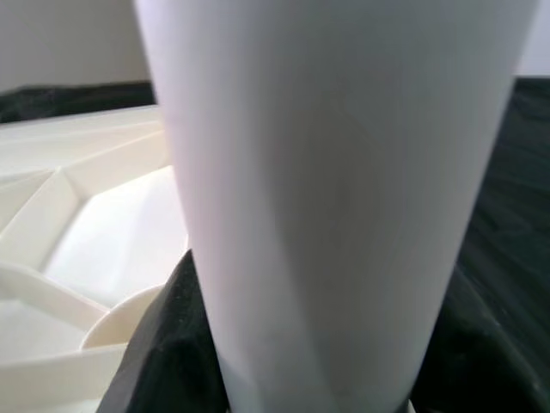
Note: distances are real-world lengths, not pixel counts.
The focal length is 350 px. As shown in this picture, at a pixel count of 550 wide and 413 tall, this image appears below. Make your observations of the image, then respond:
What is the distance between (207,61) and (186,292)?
4.0 centimetres

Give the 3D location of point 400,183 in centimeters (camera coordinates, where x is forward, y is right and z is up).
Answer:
(5.0, 1.8, 0.3)

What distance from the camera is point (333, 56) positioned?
0.043 meters

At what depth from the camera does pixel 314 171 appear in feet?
0.161

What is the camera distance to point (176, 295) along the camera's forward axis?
63 mm

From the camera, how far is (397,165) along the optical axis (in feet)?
0.161

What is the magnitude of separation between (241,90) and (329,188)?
0.018 meters

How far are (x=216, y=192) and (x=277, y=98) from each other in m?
0.018

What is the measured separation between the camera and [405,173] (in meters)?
0.050

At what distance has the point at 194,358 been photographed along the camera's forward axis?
58mm

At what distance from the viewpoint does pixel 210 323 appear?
0.197ft

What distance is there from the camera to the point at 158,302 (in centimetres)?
6.4

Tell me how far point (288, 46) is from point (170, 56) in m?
0.017

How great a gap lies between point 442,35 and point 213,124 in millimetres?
32

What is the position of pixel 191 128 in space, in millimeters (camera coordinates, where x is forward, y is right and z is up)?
(52, -13, 11)

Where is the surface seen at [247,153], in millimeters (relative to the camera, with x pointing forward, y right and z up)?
(50, -4, 7)

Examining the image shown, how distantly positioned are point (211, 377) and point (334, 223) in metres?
0.035

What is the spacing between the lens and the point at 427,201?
0.173 ft
